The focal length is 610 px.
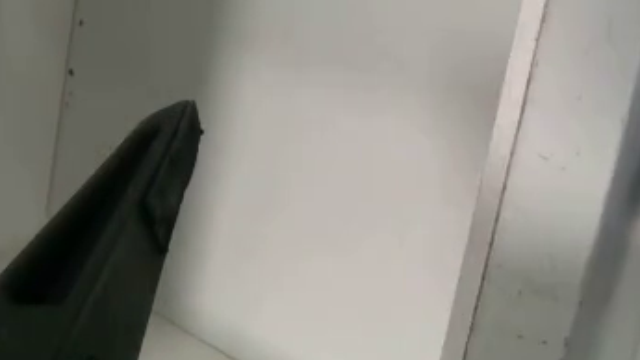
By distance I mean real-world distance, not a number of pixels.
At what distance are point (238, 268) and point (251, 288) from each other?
0.016 metres

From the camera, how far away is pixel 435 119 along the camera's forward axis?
0.294 metres

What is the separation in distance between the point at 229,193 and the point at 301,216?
5.7cm

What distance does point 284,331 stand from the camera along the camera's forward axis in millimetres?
354

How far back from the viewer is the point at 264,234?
0.363 m

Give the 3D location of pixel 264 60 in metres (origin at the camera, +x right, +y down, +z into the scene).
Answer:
(-0.032, -0.070, 0.356)

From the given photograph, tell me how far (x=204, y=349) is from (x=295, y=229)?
0.353ft

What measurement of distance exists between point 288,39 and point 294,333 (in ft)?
0.547

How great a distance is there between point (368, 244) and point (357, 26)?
0.376 ft

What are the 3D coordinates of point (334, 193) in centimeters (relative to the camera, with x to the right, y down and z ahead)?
(0.8, 0.7, 33.0)

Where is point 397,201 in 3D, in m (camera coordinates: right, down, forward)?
(0.040, 0.011, 0.308)

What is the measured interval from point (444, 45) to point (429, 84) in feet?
0.067

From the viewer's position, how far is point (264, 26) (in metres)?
0.354

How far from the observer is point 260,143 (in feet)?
1.187

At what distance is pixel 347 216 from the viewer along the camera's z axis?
0.326 metres

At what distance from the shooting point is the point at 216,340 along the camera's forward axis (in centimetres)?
39.1

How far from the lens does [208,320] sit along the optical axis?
1.294ft

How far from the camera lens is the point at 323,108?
1.089 ft
